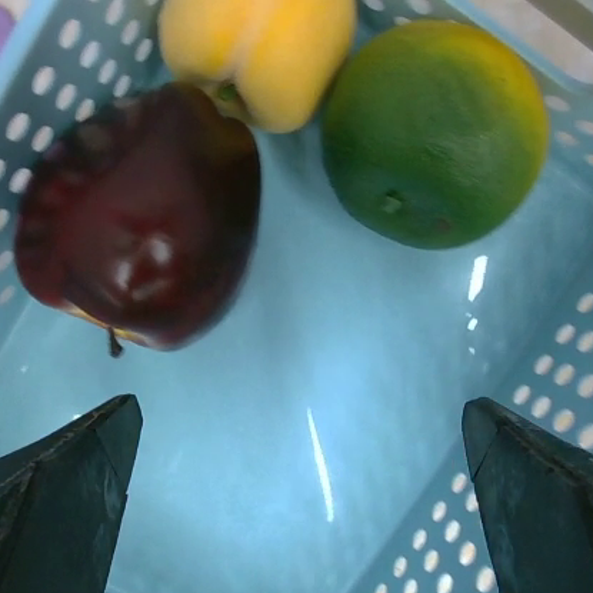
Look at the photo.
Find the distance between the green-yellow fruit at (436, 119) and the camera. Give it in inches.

6.5 in

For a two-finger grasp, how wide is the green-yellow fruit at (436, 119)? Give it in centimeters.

7.1 cm

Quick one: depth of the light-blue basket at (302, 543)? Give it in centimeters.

25.5 cm

